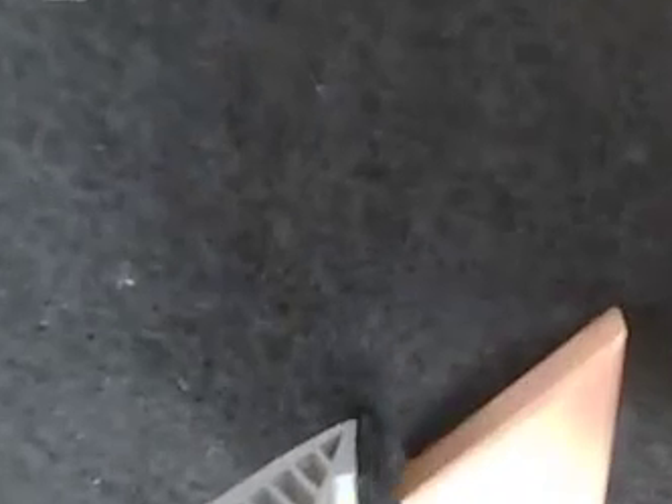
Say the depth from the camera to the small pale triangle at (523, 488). 11.9 cm
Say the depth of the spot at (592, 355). 10.9 cm
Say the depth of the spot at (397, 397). 11.8 cm
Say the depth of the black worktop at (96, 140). 11.2 cm
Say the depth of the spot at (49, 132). 11.3 cm
